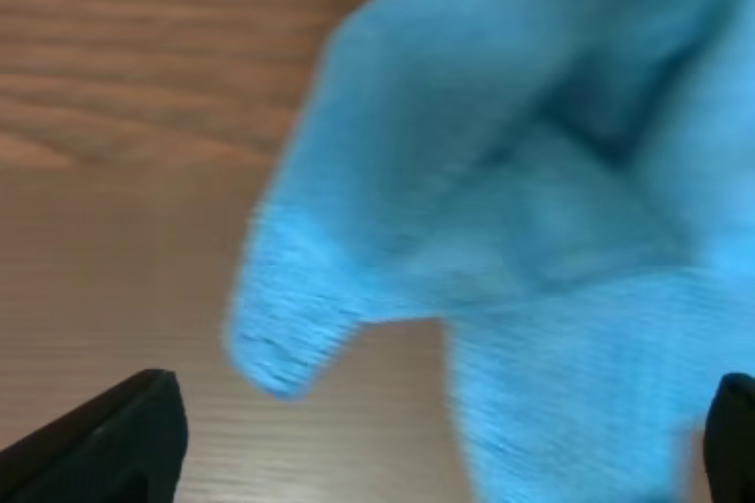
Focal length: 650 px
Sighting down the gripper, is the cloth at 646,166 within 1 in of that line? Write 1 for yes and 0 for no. 0
